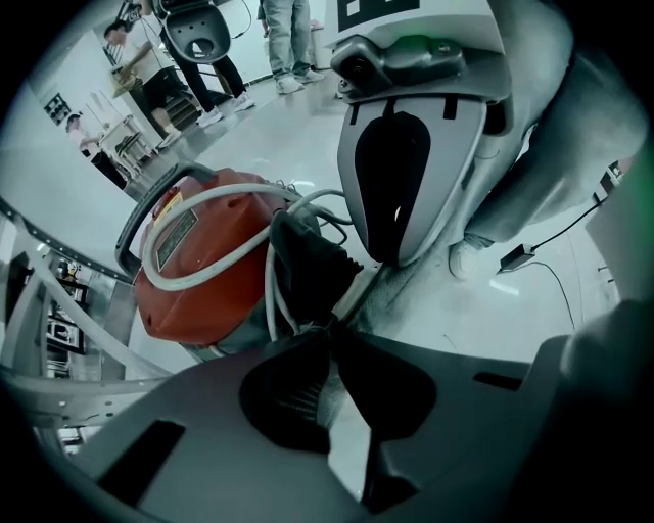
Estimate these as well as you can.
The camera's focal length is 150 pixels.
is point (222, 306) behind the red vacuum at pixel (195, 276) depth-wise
Yes.

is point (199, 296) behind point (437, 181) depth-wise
Yes.

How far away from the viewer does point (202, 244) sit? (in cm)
Roughly 9.0cm.

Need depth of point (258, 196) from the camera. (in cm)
Roughly 11.7cm.

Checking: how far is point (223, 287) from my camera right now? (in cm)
Roughly 9.8cm.

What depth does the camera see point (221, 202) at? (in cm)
Roughly 10.7cm.

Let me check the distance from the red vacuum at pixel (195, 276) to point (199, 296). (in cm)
Roughly 2.1cm.

